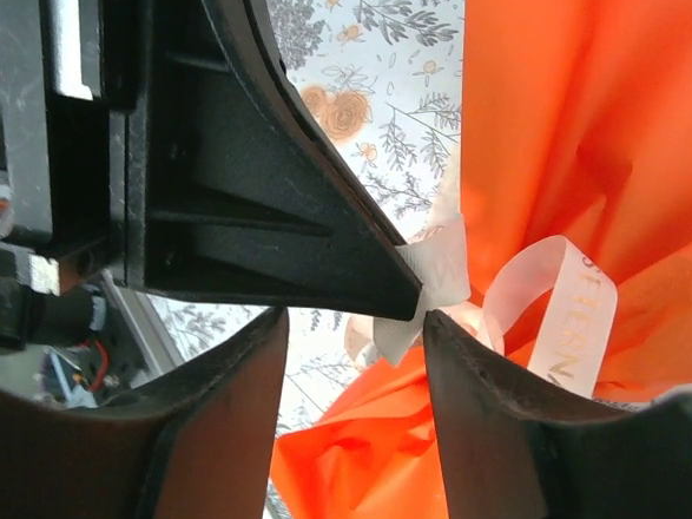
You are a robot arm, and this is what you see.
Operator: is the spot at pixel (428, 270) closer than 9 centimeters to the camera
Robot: no
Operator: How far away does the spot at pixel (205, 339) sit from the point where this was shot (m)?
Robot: 0.41 meters
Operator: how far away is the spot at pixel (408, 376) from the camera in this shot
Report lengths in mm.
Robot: 248 millimeters
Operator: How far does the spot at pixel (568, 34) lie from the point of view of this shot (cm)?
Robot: 22 centimeters
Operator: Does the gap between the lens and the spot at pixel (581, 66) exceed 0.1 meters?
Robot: yes
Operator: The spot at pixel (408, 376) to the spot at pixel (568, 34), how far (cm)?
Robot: 19 centimeters
